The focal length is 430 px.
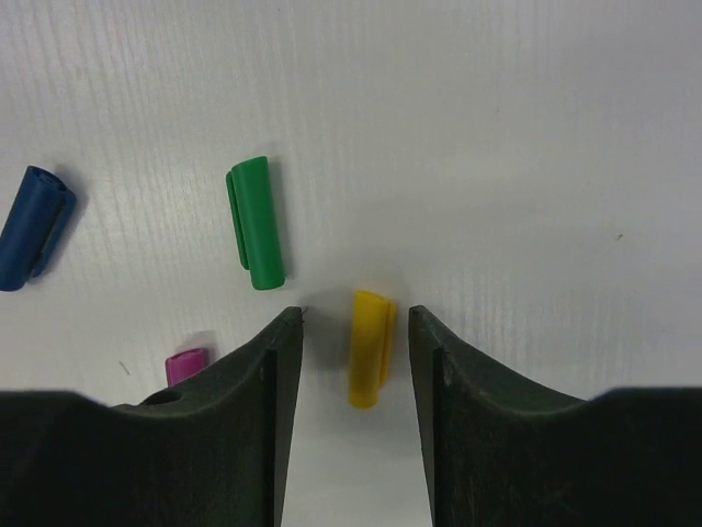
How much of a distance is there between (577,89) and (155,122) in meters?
0.136

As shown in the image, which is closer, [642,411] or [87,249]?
[642,411]

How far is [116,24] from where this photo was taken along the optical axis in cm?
13.0

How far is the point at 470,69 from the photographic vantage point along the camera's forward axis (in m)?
0.135

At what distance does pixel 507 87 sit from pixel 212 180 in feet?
0.327

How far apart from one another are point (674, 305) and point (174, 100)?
0.185 m

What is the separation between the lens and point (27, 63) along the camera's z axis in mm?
132

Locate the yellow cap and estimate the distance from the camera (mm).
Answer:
[371,346], 148 mm

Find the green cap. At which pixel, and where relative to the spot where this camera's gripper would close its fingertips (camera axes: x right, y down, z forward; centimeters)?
[255, 223], offset (-3.1, -3.0, -1.5)

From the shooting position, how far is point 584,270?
5.90 inches

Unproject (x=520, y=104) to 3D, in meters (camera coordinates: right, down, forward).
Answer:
(0.052, -0.053, 0.137)

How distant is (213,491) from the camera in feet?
0.206

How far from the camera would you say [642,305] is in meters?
0.153

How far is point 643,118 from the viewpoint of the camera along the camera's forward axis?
0.456ft

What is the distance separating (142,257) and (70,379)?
55mm

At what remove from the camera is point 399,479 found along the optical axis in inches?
6.56

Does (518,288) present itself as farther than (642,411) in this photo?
Yes

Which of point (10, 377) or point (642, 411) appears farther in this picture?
point (10, 377)

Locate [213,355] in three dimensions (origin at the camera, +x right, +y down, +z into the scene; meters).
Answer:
(-0.052, 0.031, 0.154)
